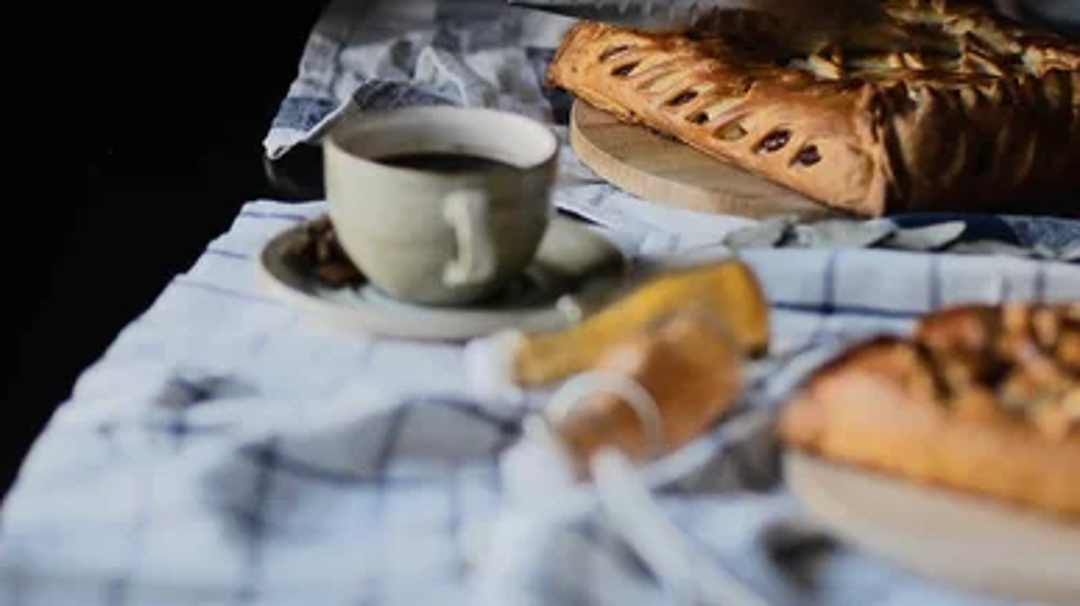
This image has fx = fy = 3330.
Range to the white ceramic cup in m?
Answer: 1.2 metres.
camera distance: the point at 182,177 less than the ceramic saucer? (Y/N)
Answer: N.
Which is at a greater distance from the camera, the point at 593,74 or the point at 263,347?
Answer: The more distant is the point at 593,74.
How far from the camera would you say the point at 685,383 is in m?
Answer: Depth: 1.2 metres.
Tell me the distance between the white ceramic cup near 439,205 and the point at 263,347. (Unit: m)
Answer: Around 0.1 metres, point to point.
